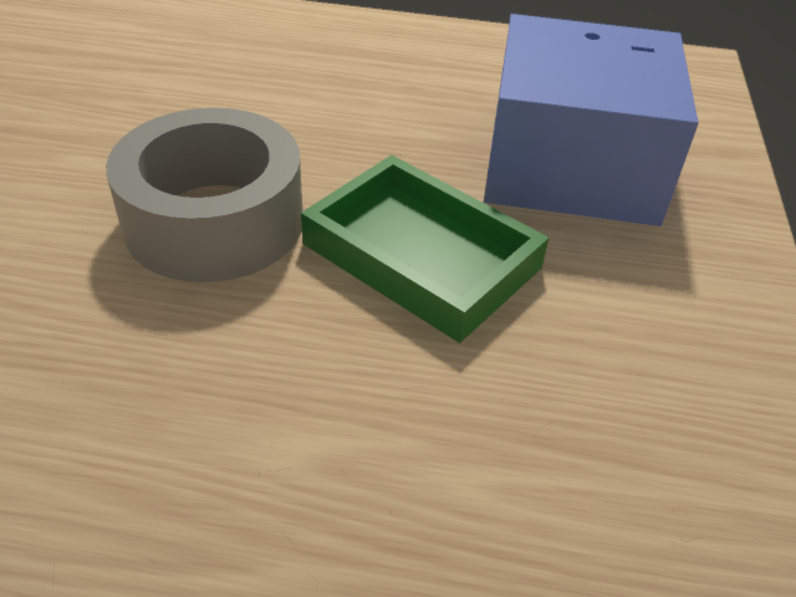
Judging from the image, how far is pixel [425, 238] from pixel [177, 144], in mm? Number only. 167
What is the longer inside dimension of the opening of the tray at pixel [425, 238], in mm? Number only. 107
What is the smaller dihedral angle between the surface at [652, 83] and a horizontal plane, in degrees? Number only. 0
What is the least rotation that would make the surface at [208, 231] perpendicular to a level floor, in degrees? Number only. 0
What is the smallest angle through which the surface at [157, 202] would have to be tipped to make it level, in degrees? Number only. 0
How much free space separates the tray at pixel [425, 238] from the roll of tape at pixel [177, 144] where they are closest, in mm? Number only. 4
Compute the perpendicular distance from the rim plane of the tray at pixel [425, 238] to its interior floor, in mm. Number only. 17
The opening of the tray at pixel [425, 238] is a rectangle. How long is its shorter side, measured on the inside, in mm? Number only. 68
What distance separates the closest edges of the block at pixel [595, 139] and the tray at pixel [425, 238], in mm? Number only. 28
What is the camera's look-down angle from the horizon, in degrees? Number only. 45
